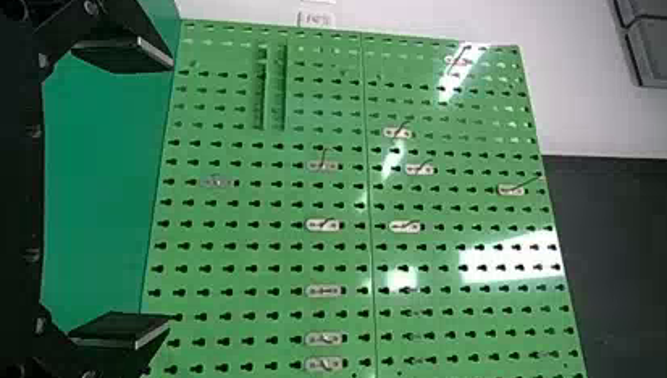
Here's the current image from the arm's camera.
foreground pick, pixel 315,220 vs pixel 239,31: pixel 315,220
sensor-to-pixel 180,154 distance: 83.6 cm
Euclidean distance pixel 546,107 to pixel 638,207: 40.3 cm
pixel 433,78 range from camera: 100.9 cm
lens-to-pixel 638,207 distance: 102.6 cm
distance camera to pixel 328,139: 89.8 cm
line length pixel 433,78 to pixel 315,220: 54.7 cm
